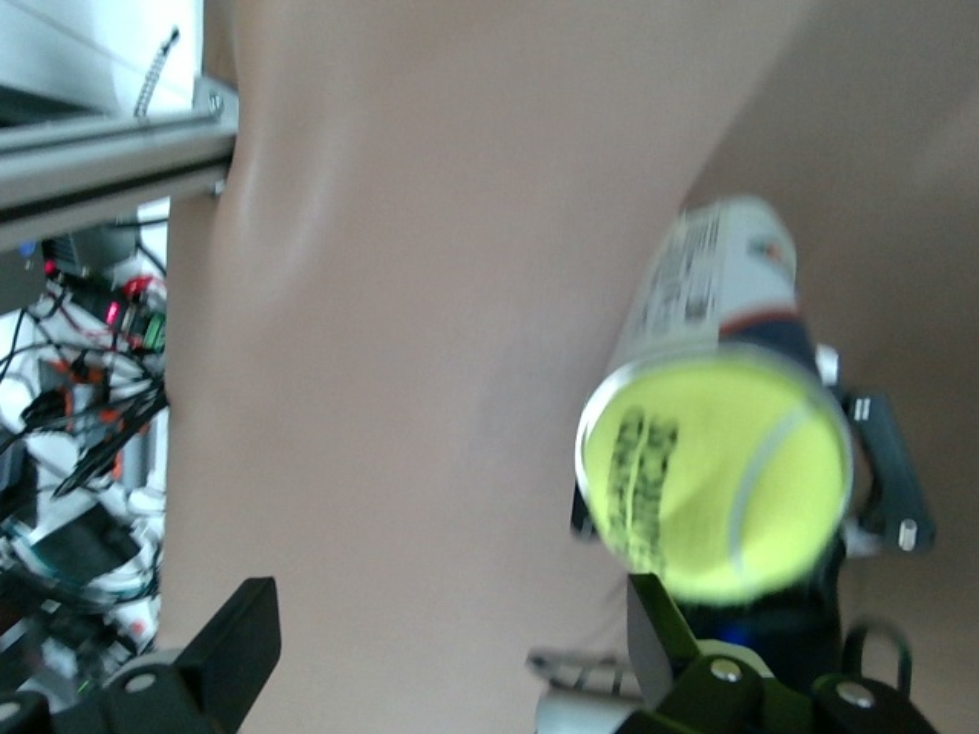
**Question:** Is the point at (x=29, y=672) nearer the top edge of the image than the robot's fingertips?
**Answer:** no

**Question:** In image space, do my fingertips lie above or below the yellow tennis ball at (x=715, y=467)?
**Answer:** below

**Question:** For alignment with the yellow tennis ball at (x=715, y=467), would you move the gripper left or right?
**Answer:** right

